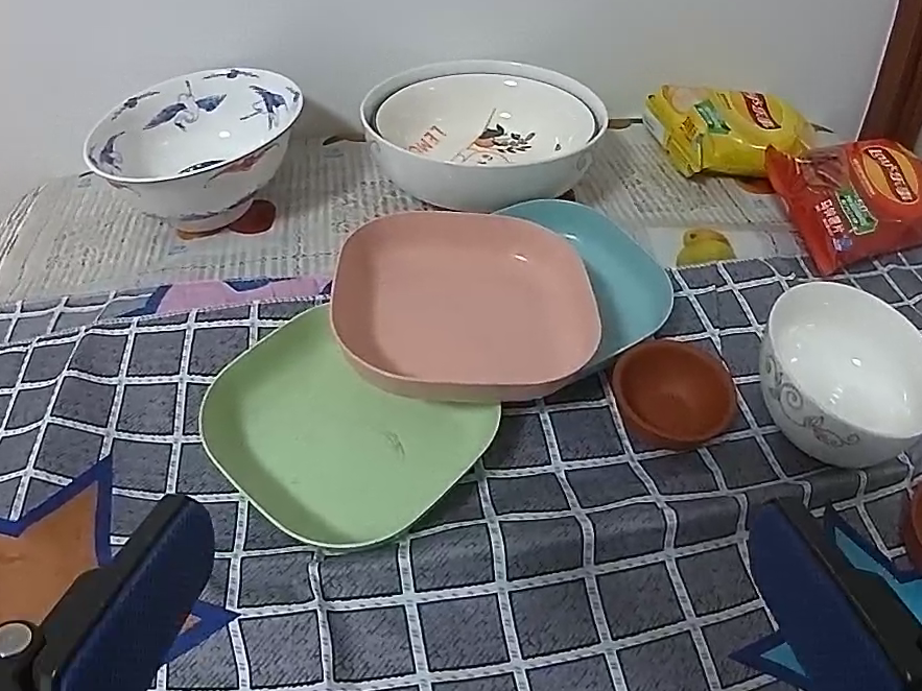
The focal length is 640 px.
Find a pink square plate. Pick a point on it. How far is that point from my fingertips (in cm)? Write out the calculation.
Where the fingertips would meet: at (484, 486), depth ~ 13.1 cm
Pink square plate: at (463, 312), depth ~ 37.4 cm
Ahead = object depth - fingertip depth = 37.4 - 13.1 = 24.3 cm
Right of the fingertips ~ -1.3 cm
Down from the fingertips ~ -3.9 cm
Total distance = sqrt(ahead**2 + right**2 + down**2) = sqrt(24.3**2 + (-1.3)**2 + (-3.9)**2) = 24.6 cm
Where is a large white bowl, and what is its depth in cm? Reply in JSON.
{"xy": [482, 137], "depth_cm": 56.6}
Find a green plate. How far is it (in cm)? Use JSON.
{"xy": [338, 439], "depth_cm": 34.4}
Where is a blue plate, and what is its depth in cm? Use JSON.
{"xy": [615, 272], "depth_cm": 43.5}
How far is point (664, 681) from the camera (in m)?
0.254
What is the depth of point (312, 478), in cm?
32.7
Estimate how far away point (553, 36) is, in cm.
57.5
